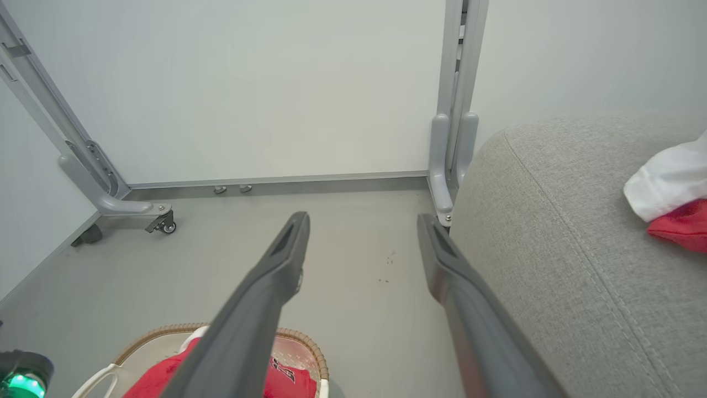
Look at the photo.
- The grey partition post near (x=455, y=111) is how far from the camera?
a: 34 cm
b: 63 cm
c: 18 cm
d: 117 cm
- b
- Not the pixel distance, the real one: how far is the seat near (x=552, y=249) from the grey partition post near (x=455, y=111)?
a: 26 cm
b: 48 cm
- b
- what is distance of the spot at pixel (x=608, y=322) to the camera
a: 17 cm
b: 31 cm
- a
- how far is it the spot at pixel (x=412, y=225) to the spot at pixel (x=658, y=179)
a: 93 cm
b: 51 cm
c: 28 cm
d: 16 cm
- b
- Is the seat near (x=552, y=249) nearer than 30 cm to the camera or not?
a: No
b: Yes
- b
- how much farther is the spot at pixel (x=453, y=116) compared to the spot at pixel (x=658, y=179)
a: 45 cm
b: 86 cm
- a
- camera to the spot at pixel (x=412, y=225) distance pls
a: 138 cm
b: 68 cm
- b
